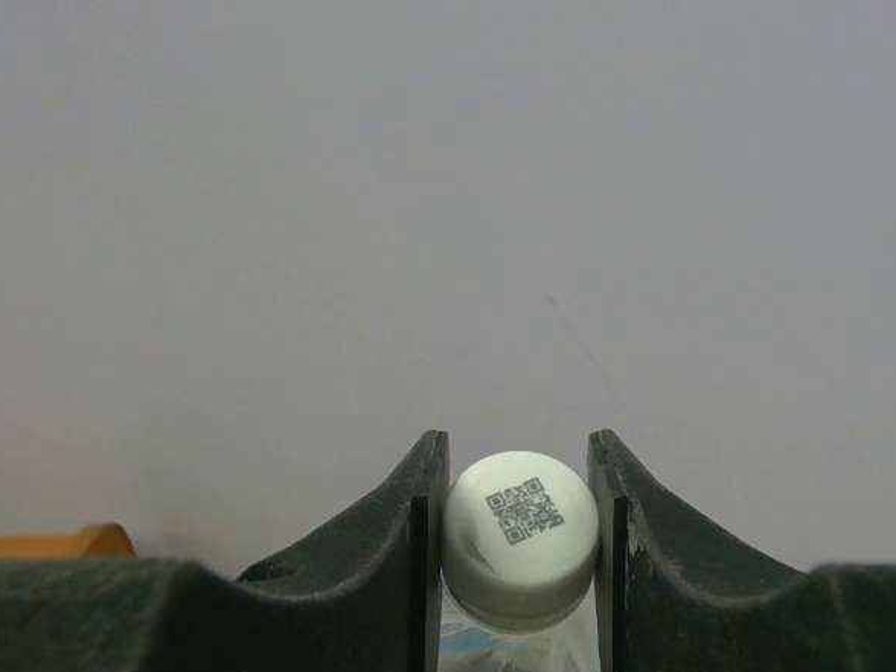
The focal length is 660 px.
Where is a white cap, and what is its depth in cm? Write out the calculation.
Pixel: (518, 549)
Endpoints: (516, 631), (523, 452)
Apparent span = √((523 - 516)² + (631 - 452)²) = 179 px
Real span ≈ 3.3 cm
Depth = focal length · real span / apparent span = 660 · 3.3 / 179 = 12.2 cm
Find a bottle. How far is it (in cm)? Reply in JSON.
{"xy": [518, 671], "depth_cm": 29.8}
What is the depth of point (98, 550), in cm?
32.8
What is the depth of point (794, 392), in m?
0.30
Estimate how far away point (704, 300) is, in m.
0.27
